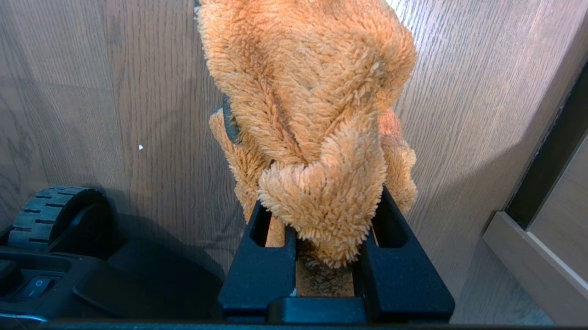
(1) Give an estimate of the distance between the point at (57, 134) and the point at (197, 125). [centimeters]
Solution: 21.8
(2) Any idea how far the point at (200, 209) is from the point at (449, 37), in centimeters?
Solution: 45.1
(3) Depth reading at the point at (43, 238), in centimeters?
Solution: 37.0
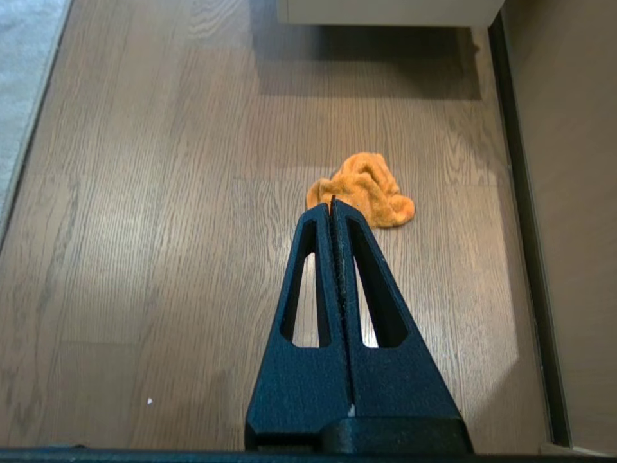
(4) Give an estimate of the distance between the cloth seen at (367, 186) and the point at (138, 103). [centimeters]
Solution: 48.2
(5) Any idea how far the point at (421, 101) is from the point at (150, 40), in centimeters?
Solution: 57.7
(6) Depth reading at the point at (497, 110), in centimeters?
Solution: 81.9
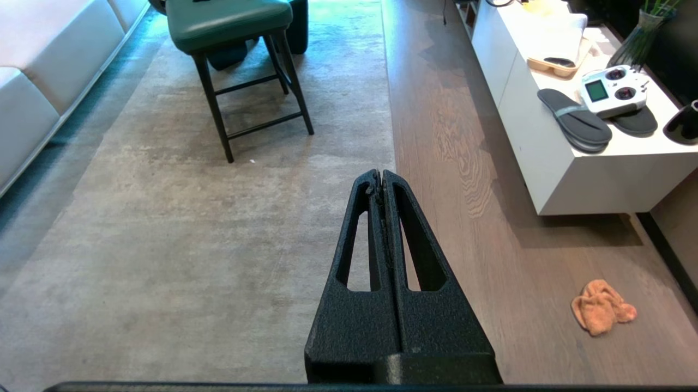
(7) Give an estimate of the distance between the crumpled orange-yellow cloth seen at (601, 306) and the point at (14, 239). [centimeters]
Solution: 221.3
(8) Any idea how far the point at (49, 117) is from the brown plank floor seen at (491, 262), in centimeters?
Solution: 205.2
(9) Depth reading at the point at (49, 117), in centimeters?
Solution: 163.9
